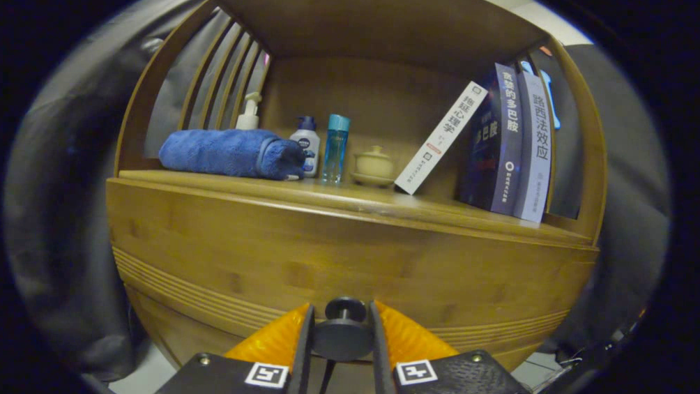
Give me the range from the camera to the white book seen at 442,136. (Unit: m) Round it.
Depth: 0.31 meters.
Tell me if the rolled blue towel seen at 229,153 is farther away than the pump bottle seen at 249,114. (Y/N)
N
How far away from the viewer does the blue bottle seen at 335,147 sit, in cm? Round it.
It's 40 centimeters away.
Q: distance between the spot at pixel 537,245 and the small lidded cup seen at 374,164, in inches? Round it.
approx 11 inches
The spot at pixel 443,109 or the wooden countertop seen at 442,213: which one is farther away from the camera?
I think the spot at pixel 443,109.
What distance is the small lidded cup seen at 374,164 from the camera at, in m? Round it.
I'd say 0.38 meters.
